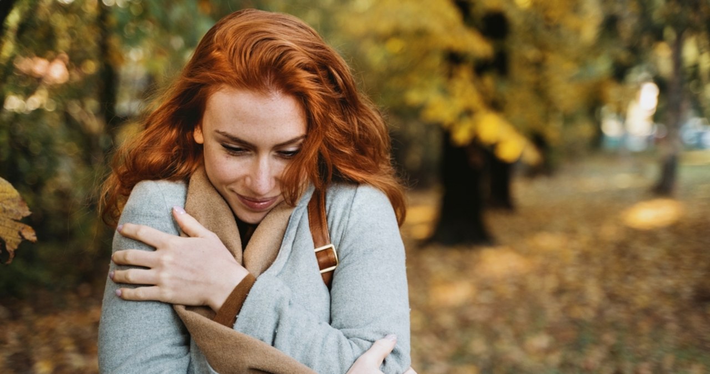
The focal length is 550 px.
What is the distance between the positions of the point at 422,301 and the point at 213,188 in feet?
17.4

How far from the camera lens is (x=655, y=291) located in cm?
613

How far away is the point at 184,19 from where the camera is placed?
175 inches

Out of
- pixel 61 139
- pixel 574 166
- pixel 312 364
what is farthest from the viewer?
pixel 574 166

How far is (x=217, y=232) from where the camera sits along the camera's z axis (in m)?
1.67

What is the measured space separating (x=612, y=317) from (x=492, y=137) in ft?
8.48

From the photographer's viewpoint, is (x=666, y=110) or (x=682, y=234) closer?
(x=682, y=234)

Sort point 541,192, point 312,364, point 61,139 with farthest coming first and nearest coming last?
point 541,192
point 61,139
point 312,364

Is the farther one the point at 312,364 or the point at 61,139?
the point at 61,139

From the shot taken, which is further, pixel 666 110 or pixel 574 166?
pixel 574 166

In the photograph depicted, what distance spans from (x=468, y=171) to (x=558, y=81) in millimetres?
2564

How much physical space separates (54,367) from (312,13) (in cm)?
741

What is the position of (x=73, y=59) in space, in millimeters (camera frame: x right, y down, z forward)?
(-2529, -1144, 4922)

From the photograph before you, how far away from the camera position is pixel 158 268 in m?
1.53

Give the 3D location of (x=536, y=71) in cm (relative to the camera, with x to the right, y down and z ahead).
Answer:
(304, -193, 916)

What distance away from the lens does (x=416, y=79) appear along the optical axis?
7555 mm

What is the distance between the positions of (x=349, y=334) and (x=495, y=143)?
970 centimetres

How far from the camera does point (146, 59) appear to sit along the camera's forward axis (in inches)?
219

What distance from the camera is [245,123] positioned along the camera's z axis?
1.59 m

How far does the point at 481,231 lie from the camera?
9.03 meters

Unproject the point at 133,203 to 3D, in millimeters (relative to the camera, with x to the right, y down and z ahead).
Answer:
(-664, 51, 1646)

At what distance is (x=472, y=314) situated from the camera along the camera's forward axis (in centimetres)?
623

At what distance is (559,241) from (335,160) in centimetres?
807
